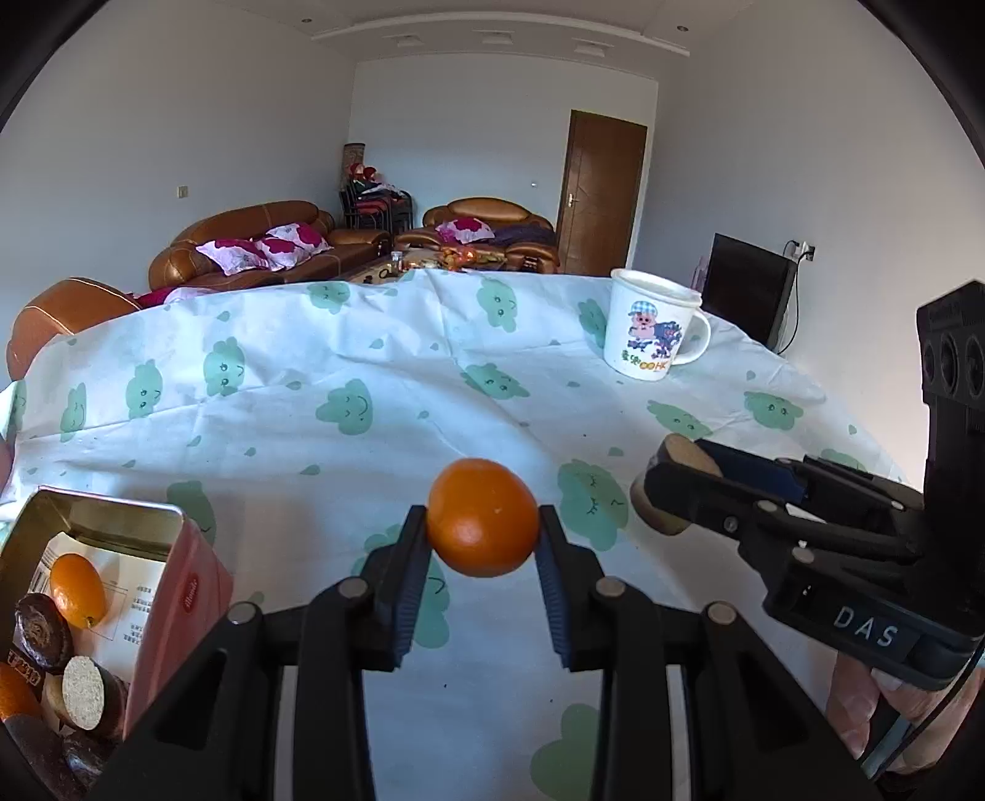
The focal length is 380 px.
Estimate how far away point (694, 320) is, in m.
0.35
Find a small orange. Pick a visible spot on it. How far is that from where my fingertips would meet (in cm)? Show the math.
Where the fingertips would meet: pixel (481, 519), depth ~ 13.1 cm
Small orange: pixel (484, 521), depth ~ 10.0 cm
Ahead = object depth - fingertip depth = 10.0 - 13.1 = -3.1 cm
Right of the fingertips ~ 0.1 cm
Down from the fingertips ~ -0.8 cm
Straight-line distance = sqrt(ahead**2 + right**2 + down**2) = sqrt((-3.1)**2 + 0.1**2 + (-0.8)**2) = 3.2 cm
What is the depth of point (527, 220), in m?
3.43
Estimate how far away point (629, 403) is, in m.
0.32
